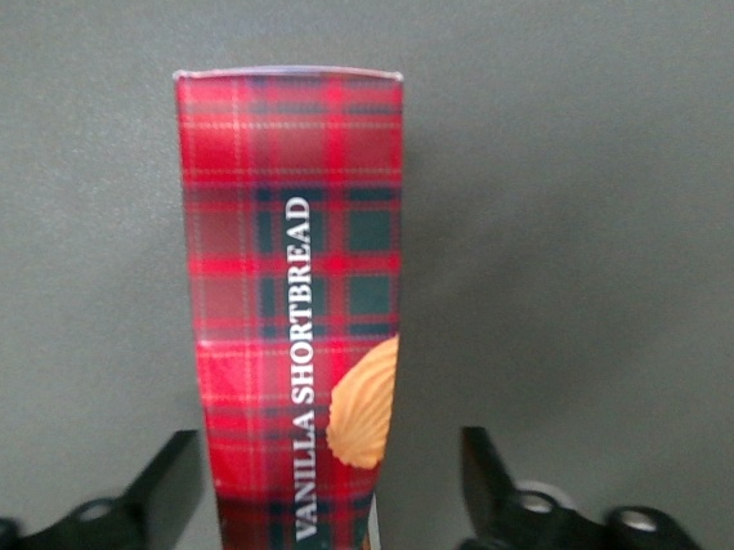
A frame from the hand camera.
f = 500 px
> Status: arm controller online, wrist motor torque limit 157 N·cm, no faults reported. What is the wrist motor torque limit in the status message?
The wrist motor torque limit is 157 N·cm.
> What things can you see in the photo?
A red plaid box of vanilla shortbread and two black gripper fingers are in view against a plain grey surface.
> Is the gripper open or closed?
It is open.
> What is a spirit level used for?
A spirit level is used to check whether a surface is perfectly horizontal or vertical.
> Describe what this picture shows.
A red and green tartan box labelled "VANILLA SHORTBREAD" is seen against a grey surface, with black gripper fingers at the lower left and lower right.
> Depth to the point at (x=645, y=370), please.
21.2 centimeters
